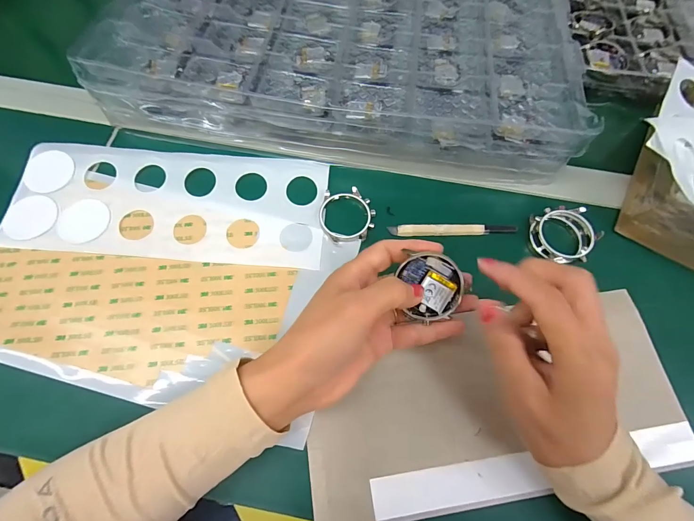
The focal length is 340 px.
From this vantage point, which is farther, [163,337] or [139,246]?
[139,246]

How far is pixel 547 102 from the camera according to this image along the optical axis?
1.017 feet

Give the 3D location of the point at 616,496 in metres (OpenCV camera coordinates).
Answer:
(0.140, 0.123, 0.177)

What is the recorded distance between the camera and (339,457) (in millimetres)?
237

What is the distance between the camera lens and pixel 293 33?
0.358 m

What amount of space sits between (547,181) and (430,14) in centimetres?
22.7

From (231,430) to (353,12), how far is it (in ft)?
1.371

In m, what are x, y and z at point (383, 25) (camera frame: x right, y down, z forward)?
(0.040, -0.256, 0.371)

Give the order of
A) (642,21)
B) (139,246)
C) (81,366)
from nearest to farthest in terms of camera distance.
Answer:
(81,366)
(139,246)
(642,21)

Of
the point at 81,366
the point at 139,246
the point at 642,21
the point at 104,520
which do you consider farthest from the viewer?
the point at 642,21

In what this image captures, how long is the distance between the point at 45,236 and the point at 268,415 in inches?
10.38

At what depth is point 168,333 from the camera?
265mm

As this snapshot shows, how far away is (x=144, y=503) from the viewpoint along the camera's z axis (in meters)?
0.180

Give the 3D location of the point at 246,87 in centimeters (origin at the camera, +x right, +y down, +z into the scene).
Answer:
(-9.1, -15.7, 30.9)

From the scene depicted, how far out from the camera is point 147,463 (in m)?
0.184

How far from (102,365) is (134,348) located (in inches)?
0.95

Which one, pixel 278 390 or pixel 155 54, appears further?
pixel 155 54

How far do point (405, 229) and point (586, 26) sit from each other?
0.336m

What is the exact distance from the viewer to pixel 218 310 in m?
0.274

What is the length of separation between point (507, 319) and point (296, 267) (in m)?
0.167

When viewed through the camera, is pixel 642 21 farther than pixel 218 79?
Yes

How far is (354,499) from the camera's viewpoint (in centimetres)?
22.7

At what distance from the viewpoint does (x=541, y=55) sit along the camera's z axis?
341 mm
